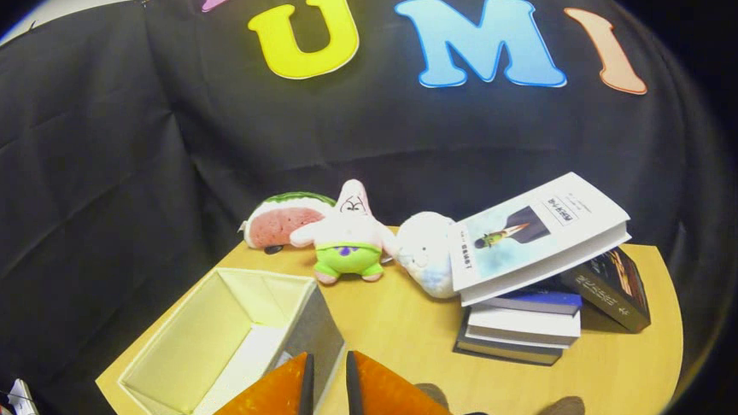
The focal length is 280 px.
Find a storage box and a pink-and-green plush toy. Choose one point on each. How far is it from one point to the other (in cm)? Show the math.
Storage box: pixel (250, 318), depth ≈ 49.2 cm
Pink-and-green plush toy: pixel (348, 237), depth ≈ 51.9 cm
Gap in the image plane ≈ 25.3 cm
Depth gap = 51.9 - 49.2 = 2.7 cm
Straight-line distance = sqrt(gap in the image plane^2 + depth gap^2) = sqrt(25.3^2 + 2.7^2) = 25.4 cm
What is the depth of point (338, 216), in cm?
57.6
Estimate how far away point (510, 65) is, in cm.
40.6
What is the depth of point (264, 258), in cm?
73.5
